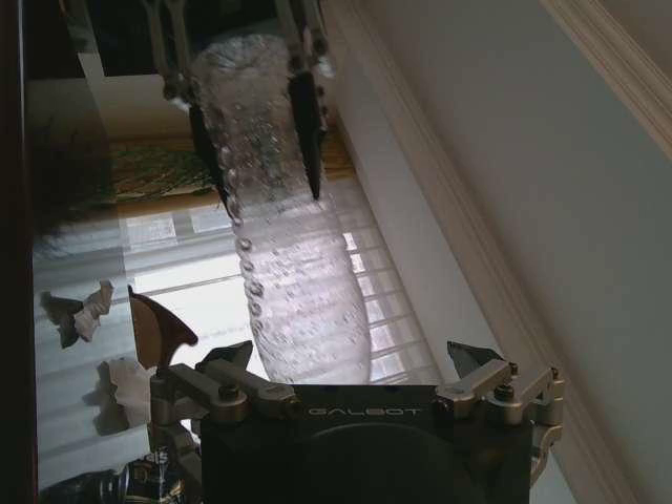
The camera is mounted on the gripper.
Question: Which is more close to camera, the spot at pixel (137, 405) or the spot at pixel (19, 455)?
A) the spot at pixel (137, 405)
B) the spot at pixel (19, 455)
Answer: B

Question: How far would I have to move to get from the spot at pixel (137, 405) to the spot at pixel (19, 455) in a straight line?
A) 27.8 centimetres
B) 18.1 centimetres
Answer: A

